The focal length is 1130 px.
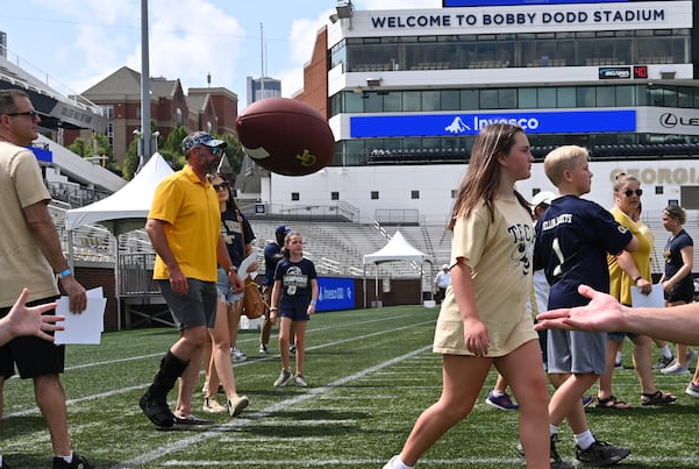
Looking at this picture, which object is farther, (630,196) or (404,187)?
(404,187)

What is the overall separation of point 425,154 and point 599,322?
209 ft

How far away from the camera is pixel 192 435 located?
7790 mm

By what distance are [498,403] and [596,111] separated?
56.8 m

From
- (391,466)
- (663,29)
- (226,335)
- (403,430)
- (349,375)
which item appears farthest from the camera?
(663,29)

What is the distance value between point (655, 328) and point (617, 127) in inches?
2447

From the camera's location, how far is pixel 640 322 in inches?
109

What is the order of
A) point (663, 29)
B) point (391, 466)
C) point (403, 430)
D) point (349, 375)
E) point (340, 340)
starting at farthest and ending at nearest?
point (663, 29), point (340, 340), point (349, 375), point (403, 430), point (391, 466)

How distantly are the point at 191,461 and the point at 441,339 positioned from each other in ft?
7.41

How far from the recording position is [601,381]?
8.74 meters

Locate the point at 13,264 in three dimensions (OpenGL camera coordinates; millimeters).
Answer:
(-1593, -157, -5769)

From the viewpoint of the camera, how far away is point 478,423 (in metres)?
8.06

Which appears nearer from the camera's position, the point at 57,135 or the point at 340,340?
the point at 340,340

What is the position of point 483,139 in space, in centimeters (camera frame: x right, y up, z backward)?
(60, 43, -509)

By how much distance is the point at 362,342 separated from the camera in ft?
61.0

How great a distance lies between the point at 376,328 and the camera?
23.4 metres

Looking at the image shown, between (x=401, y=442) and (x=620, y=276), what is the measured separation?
3241mm

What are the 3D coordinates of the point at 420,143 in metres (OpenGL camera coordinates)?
(4.22, 5.28, -66.66)

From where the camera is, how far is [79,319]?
555 cm

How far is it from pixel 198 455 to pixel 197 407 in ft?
8.51

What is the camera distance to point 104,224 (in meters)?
27.7

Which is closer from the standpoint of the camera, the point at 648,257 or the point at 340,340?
the point at 648,257

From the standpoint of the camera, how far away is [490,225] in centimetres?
492
